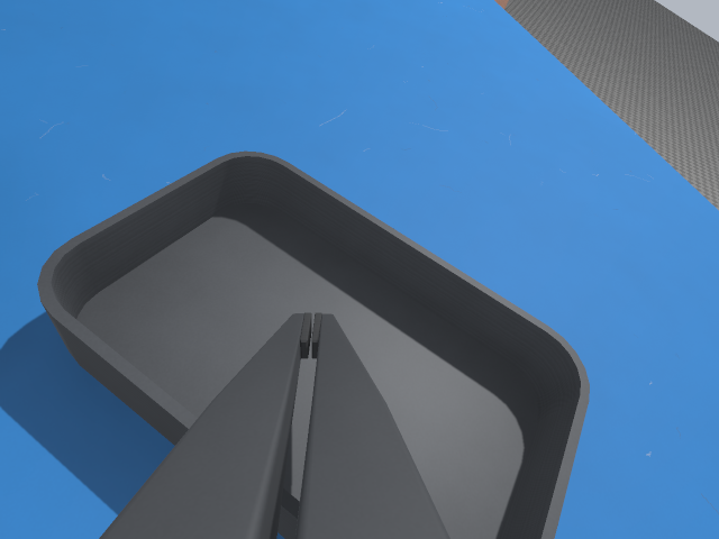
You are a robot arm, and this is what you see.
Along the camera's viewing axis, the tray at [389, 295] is 18.1 centimeters out.
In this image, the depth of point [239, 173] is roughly 18.0 centimeters.
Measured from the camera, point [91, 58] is 24.0 centimeters away.
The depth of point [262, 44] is 29.6 centimeters.
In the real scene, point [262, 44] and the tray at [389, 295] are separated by 21.6 centimeters, point to point.
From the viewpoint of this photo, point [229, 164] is 17.3 centimeters away.
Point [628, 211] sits 27.3 centimeters from the camera.
